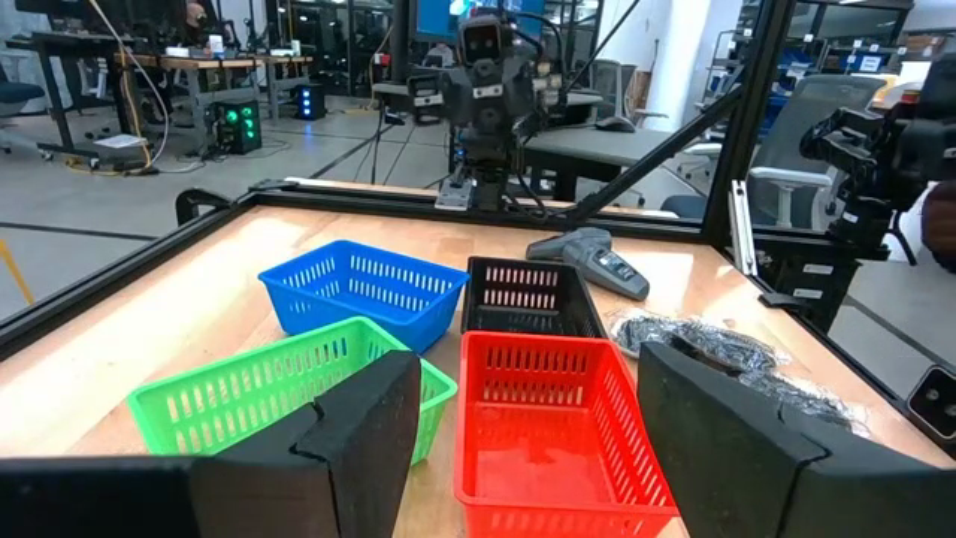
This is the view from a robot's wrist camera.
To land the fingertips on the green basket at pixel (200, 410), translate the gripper 7.1 inches to the left, 4.8 inches down and 5.8 inches forward.
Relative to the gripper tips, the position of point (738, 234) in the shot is higher.
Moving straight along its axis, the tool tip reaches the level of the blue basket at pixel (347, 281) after 14.9 inches.
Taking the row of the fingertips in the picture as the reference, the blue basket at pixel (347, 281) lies above it.
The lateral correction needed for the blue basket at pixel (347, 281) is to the left.
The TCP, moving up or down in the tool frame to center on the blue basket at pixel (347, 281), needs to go 5.0 inches down.
